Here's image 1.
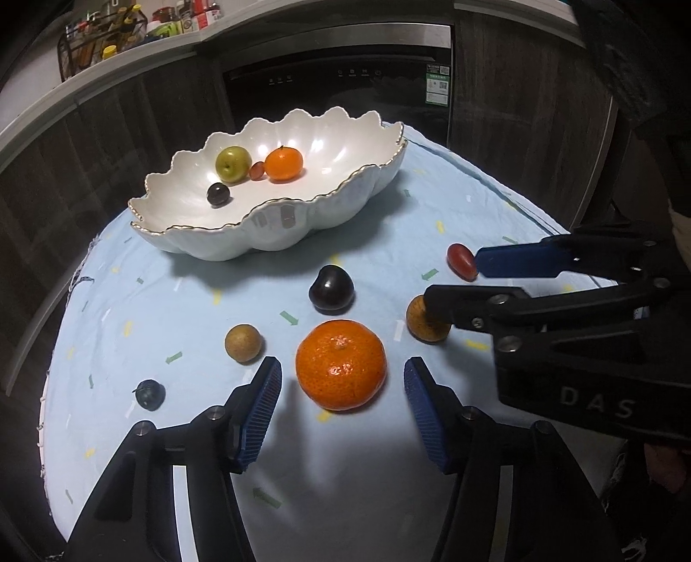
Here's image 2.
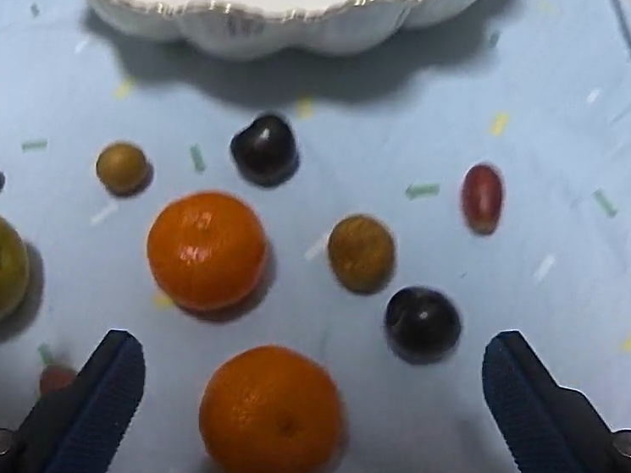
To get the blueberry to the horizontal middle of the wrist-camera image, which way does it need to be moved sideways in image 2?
left
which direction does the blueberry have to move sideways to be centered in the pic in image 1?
right
